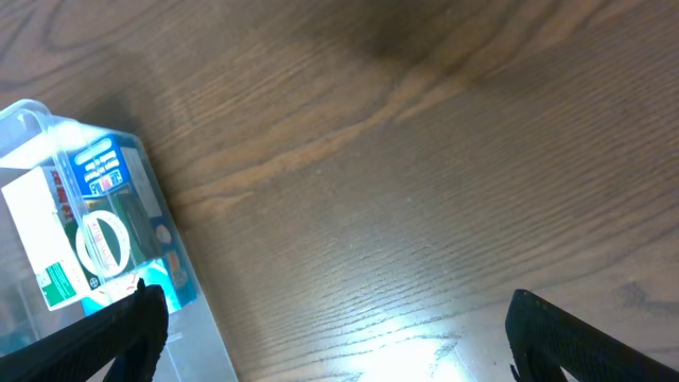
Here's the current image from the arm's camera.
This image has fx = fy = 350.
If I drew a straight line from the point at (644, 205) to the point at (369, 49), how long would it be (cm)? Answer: Around 23.3 centimeters
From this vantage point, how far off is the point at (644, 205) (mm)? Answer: Around 242 millimeters
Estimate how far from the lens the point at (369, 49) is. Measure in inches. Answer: Around 11.1 inches
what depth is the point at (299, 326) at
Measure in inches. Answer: Around 12.1 inches
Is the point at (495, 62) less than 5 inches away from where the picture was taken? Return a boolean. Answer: False
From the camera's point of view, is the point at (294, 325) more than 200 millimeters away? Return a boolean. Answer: True
